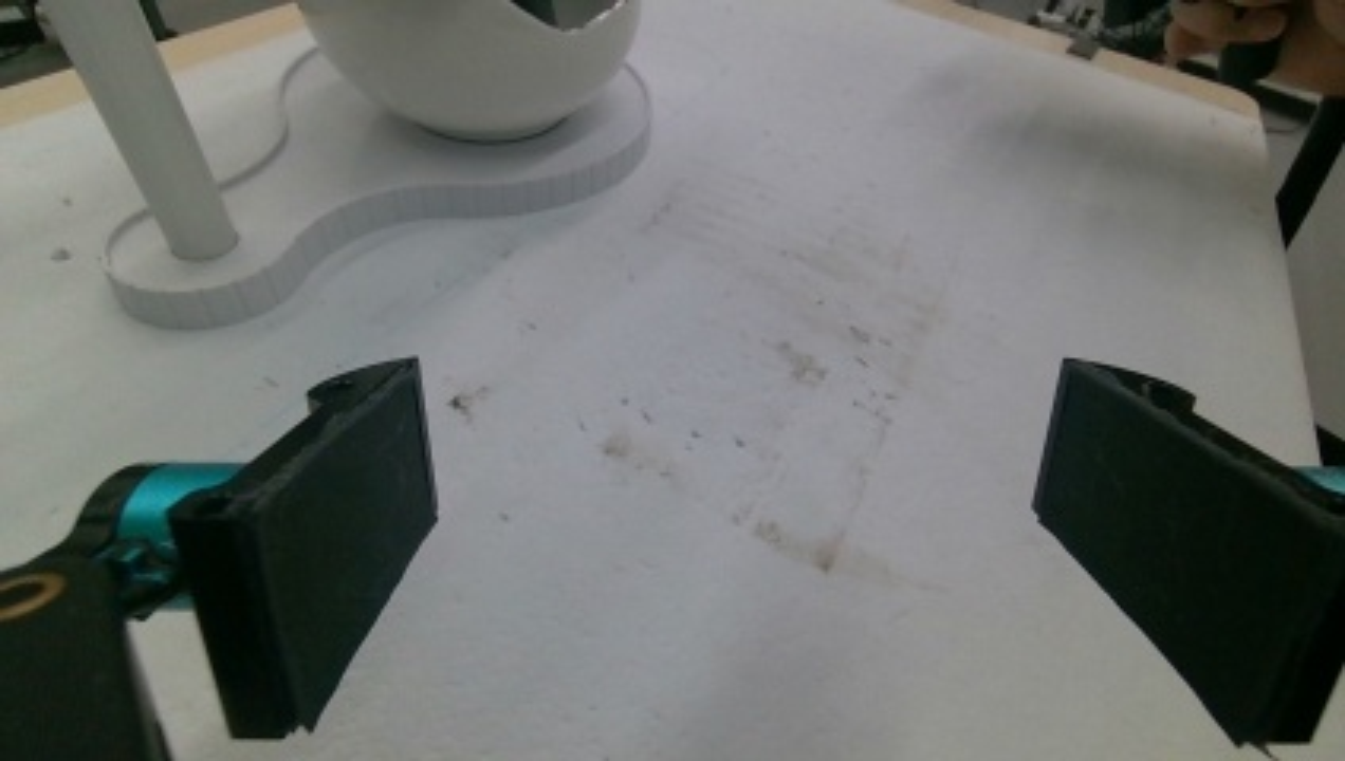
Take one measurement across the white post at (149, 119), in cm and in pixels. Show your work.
Physical size ≈ 1.9 cm
Opposite edges: (116, 136), (178, 105)
Size in pixels = √((178 − 116)² + (136 − 105)²) = 69 px
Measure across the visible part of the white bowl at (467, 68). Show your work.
Physical size ≈ 10.5 cm
Opposite edges: (341, 69), (616, 69)
Size in pixels = 616 − 341 = 275 px
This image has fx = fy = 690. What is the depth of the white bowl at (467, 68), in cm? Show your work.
Depth = focal length × physical size / size in pixels = 690 × 10.5 / 275 = 26.3 cm
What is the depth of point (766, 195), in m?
0.319
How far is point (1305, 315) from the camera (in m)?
0.357
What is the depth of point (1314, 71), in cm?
34.5
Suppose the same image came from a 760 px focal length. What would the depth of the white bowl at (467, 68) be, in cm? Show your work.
Depth = focal length × physical size / size in pixels = 760 × 10.5 / 275 = 29.0 cm
